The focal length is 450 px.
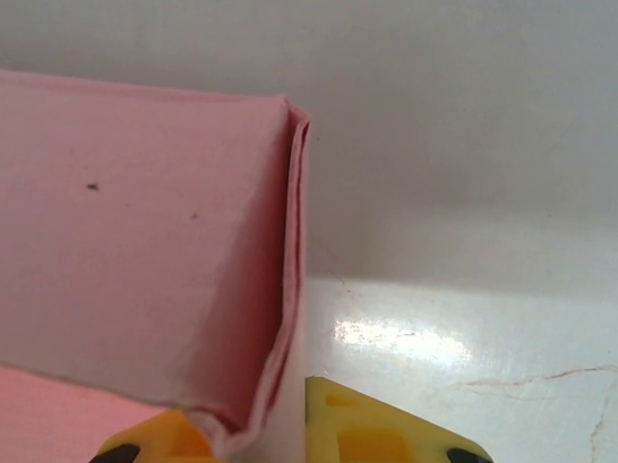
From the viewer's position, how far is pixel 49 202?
0.110 m

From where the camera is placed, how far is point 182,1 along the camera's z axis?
10.0 centimetres

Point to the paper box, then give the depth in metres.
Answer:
(97, 251), 0.108 metres

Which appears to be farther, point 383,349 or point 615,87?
point 383,349

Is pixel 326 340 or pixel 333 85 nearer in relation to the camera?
pixel 333 85

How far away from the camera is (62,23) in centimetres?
10.5

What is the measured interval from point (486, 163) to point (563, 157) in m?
0.016

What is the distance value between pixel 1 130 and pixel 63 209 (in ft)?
0.089

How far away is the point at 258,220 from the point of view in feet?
0.343

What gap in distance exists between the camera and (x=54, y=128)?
0.366 feet

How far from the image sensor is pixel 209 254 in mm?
106

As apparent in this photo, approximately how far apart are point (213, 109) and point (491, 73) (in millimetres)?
63

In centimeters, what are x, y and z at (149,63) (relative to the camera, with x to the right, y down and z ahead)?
(-3.8, -4.0, 10.5)

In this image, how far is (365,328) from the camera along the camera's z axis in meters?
0.121

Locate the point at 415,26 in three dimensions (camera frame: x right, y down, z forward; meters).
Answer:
(0.023, -0.044, 0.097)

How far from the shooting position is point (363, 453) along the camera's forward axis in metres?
0.072

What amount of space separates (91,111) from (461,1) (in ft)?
0.297
